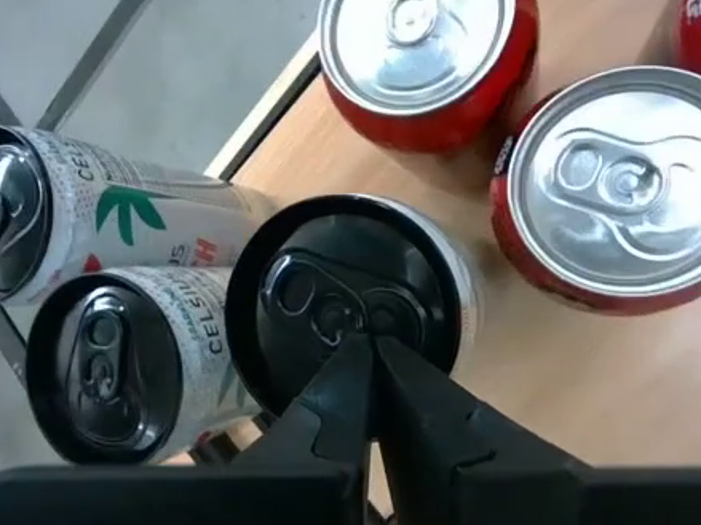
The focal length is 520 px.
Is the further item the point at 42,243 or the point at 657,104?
the point at 42,243

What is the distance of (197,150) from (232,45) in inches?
10.97

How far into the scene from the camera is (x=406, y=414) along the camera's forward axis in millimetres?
78

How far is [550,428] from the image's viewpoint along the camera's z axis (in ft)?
0.931

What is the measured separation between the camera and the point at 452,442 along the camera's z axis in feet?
0.210

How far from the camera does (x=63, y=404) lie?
0.137 meters

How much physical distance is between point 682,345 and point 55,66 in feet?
5.709

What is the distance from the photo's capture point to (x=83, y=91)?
146.2cm

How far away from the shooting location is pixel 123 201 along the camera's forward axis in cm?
16.4

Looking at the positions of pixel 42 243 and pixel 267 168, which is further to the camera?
pixel 267 168

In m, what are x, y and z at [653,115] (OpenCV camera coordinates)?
(0.069, -0.033, 0.120)

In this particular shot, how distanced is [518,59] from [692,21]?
40 millimetres

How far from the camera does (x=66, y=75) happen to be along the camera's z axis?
4.874 feet

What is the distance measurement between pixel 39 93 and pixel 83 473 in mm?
1836

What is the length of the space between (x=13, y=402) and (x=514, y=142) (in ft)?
6.199

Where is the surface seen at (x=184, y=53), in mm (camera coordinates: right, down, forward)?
(-439, -551, 1343)

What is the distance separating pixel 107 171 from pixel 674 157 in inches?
6.20

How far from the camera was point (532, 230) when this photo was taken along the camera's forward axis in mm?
129

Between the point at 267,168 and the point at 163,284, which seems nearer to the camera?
the point at 163,284

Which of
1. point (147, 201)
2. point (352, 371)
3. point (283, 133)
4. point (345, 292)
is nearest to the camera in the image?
point (352, 371)

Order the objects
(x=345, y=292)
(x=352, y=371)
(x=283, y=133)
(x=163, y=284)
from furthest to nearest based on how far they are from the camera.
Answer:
(x=283, y=133) > (x=163, y=284) > (x=345, y=292) > (x=352, y=371)

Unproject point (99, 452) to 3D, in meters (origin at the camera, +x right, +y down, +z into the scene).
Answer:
(-0.067, 0.051, 0.134)

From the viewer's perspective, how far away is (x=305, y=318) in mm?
115
